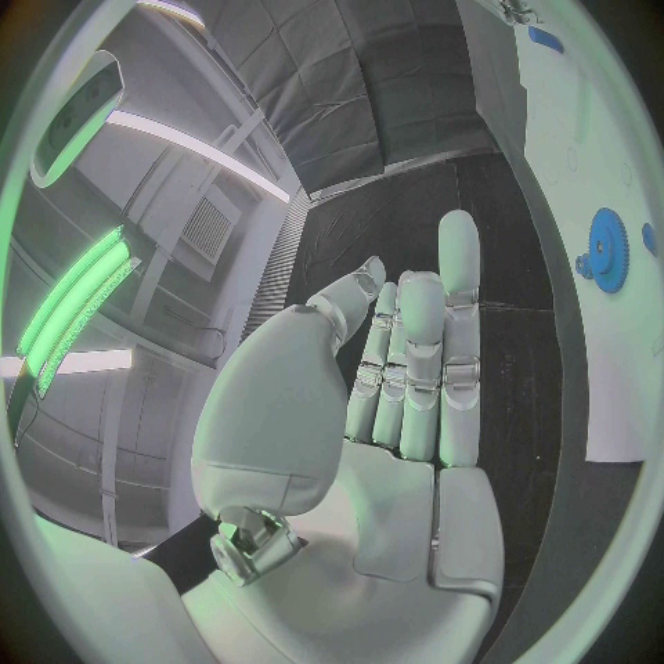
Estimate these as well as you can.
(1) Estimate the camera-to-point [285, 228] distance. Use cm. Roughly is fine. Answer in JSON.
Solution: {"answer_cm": 141}
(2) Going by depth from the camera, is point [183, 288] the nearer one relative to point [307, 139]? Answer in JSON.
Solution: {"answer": false}
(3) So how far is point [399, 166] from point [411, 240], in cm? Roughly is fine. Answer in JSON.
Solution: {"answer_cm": 54}
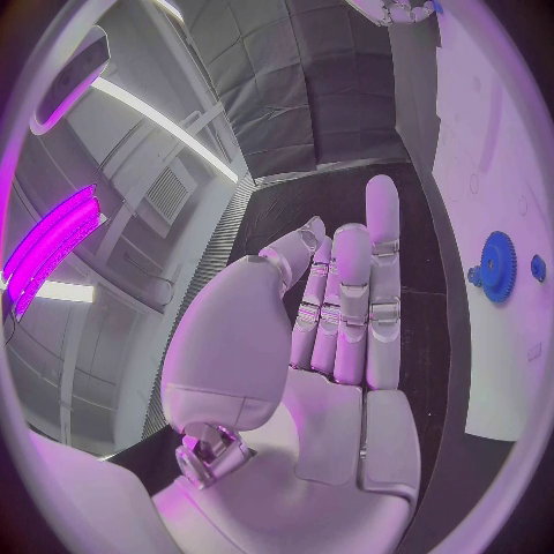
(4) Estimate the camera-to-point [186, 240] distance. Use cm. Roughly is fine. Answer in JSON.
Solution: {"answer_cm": 161}
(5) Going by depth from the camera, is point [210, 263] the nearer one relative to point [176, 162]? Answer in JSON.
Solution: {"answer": true}
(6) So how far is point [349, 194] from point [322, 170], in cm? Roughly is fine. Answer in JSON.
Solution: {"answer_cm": 34}
